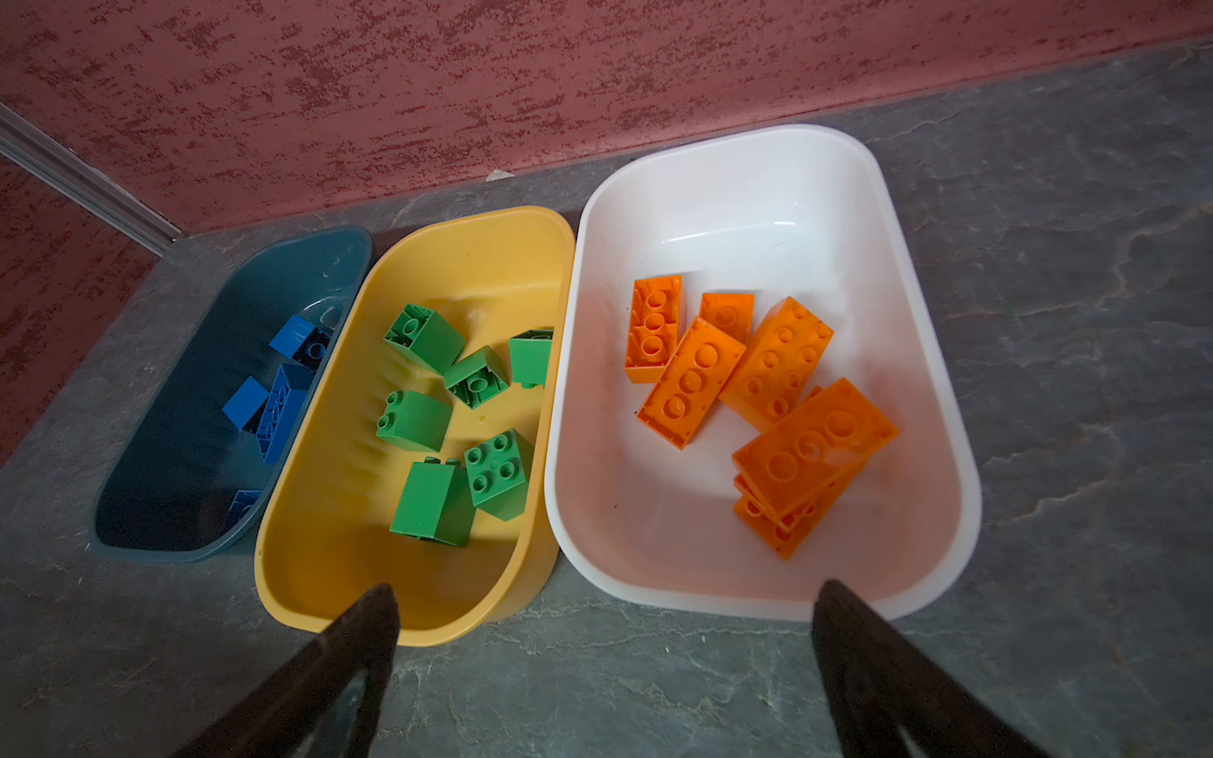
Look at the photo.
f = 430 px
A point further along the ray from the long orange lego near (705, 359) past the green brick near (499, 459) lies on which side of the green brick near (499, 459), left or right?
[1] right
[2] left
2
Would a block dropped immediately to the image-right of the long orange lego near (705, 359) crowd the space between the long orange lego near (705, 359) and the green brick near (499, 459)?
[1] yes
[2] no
2
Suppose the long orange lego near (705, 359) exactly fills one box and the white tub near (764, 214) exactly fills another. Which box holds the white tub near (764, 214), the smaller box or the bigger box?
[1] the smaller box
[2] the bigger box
2
